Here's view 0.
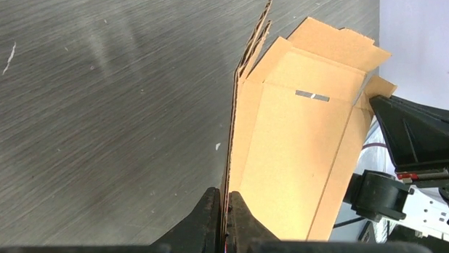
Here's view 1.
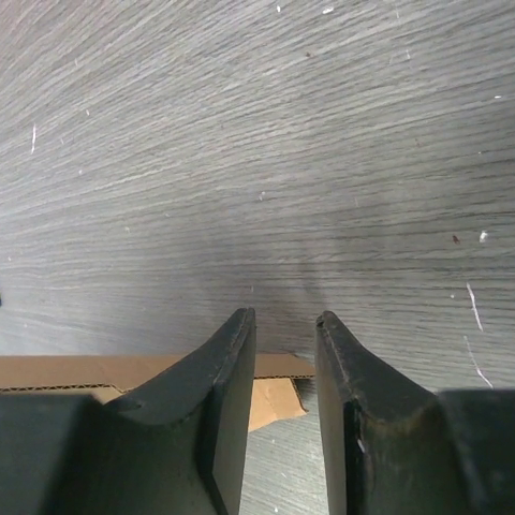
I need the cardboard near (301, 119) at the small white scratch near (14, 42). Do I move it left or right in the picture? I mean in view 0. left
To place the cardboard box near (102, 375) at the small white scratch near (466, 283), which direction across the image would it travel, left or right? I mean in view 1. right
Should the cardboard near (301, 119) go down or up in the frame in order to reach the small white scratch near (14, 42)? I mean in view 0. up
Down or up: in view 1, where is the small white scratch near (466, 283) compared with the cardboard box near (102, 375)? up
